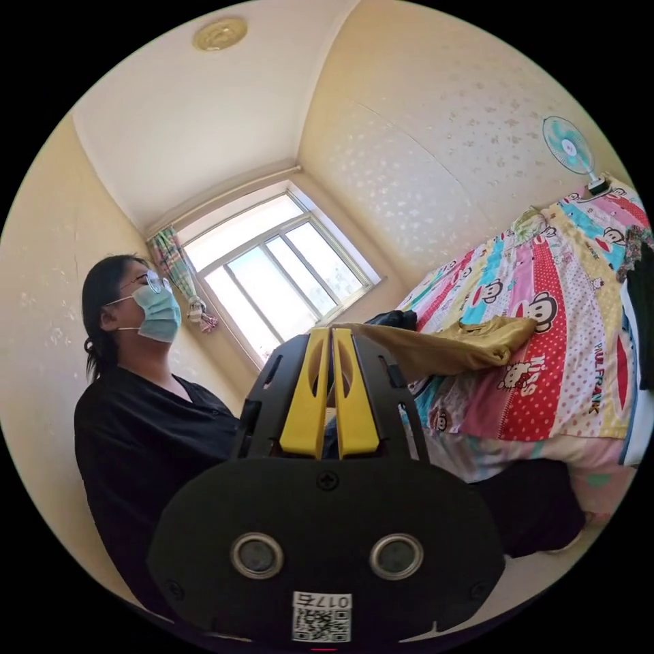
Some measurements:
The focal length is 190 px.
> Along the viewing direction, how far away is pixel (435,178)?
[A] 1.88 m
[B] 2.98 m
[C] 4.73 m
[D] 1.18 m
D
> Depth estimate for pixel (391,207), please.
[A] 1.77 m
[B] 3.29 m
A
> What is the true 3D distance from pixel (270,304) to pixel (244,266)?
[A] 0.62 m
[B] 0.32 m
A
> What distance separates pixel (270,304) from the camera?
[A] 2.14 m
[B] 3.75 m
A
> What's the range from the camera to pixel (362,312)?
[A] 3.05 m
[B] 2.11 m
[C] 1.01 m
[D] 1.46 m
B
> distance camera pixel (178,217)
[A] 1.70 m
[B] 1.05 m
A
